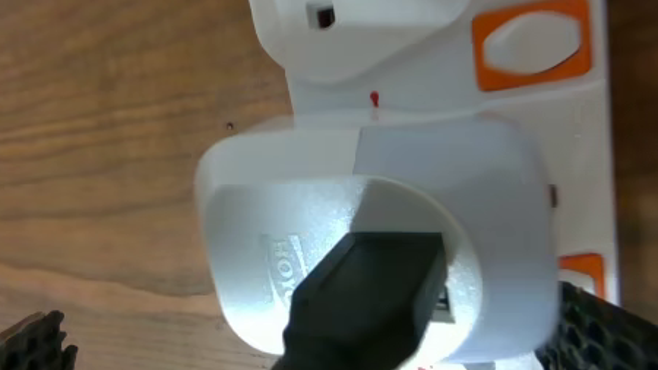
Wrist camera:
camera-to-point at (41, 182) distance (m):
0.193
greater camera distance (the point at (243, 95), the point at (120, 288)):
point at (120, 288)
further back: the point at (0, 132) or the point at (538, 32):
point at (0, 132)
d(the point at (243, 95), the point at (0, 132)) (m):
0.126
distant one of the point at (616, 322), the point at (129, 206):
point at (129, 206)
